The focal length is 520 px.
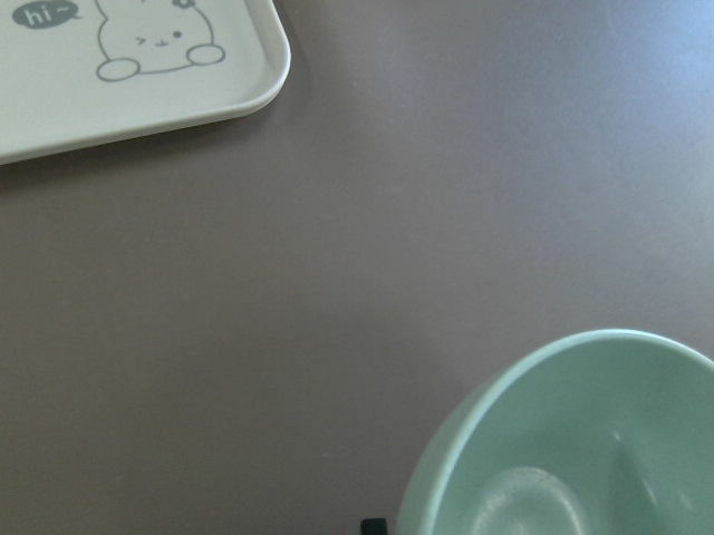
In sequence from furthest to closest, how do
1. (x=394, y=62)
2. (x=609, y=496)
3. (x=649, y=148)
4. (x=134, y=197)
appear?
(x=649, y=148) > (x=394, y=62) > (x=134, y=197) > (x=609, y=496)

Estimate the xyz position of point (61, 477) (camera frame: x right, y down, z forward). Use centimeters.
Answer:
(-10.8, 7.6, 19.0)

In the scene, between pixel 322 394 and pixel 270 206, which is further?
pixel 270 206

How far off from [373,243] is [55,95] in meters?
0.158

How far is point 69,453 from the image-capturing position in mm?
192

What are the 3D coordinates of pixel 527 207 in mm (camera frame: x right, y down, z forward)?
(88, -33, 271)

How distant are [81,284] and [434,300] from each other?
5.99 inches

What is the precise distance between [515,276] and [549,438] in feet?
0.275

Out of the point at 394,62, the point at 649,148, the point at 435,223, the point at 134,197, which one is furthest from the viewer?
the point at 649,148

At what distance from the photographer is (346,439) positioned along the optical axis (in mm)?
216

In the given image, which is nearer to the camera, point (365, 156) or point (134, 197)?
point (134, 197)

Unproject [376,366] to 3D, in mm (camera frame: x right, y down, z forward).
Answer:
(8, 42, 228)

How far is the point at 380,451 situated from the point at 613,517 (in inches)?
3.73

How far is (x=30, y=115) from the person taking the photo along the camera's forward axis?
22.7 centimetres

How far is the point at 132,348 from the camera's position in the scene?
20.8 cm

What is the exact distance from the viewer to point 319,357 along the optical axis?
0.734 feet

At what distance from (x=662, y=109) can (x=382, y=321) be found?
0.225 m

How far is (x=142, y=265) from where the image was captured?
21.9cm

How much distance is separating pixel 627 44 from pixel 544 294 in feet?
0.605

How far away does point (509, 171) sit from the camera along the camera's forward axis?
27.5 cm

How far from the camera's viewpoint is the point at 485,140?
0.912ft

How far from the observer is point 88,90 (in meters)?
0.236
